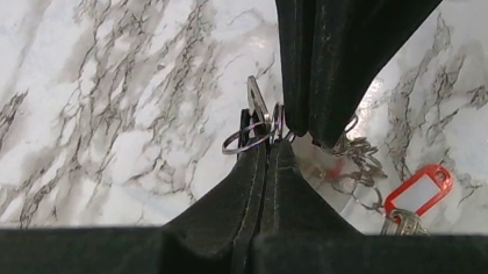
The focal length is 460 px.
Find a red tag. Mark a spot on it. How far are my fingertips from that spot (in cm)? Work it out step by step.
Where the fingertips would meet: pixel (271, 150), depth: about 14.9 cm
Red tag: pixel (431, 182), depth: about 29.6 cm
Forward = object depth - fingertip depth = 29.6 - 14.9 = 14.7 cm
Right of the fingertips: about 9.8 cm
Down from the fingertips: about 4.0 cm
Distance = sqrt(forward^2 + right^2 + down^2) = sqrt(14.7^2 + 9.8^2 + 4.0^2) = 18.1 cm
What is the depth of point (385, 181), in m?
0.301
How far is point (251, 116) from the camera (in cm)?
15.2
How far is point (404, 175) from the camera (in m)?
0.301
